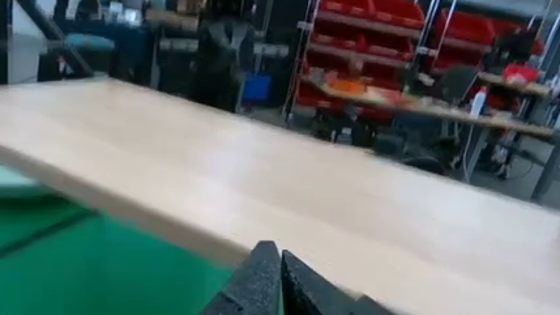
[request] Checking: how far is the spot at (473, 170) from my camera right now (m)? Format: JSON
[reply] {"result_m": 4.066}
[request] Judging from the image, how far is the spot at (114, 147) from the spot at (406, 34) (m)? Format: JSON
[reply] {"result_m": 3.979}
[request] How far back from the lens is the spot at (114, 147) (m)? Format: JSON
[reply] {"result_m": 0.229}
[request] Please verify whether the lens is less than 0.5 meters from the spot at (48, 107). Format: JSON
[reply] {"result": true}
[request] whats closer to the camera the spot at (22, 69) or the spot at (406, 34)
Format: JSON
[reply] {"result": "spot at (22, 69)"}
